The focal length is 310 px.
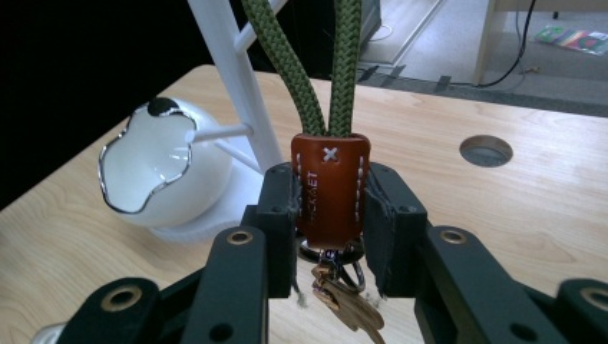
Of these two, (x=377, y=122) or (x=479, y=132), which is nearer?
(x=479, y=132)

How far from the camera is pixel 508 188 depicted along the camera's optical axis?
28.9 centimetres

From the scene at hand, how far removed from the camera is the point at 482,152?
337 mm

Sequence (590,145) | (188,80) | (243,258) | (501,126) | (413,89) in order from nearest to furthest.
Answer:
(243,258) → (590,145) → (501,126) → (188,80) → (413,89)

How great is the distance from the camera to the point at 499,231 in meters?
0.261

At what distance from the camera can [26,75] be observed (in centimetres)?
54.7

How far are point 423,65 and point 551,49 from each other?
1.826 ft

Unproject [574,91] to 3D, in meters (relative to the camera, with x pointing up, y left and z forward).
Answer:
(0.323, -1.070, 1.217)

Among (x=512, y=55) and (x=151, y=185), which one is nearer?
(x=151, y=185)

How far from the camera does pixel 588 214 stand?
255 millimetres

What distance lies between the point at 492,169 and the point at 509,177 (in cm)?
1.6

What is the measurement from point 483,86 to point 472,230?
4.367ft

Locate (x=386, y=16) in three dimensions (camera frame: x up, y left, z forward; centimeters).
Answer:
(103.7, -55.5, 205.2)

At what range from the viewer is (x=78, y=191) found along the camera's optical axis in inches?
17.38

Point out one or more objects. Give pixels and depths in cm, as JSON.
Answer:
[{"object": "keychain", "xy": [330, 188], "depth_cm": 8.6}, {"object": "brass-coloured key", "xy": [349, 303], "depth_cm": 11.0}]

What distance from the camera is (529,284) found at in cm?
22.8

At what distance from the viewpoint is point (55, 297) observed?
1.054ft

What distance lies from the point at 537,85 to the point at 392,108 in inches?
49.41
